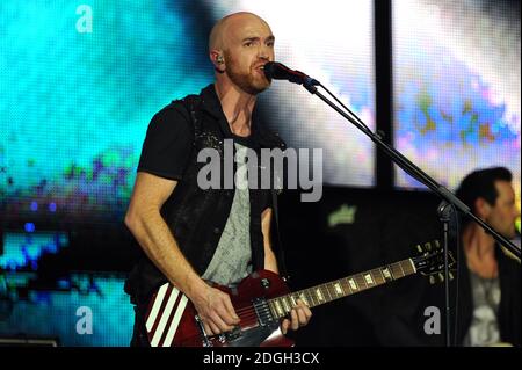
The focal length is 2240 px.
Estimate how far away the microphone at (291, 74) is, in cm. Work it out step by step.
Edges: (264, 71), (319, 82)
Physical span across the view ≈ 21.7 cm
Apparent span = √((319 - 264)² + (82 - 71)²) = 56 px
Distance from the camera = focal length · physical span / apparent span = 2240 · 21.7 / 56 = 868.0 cm
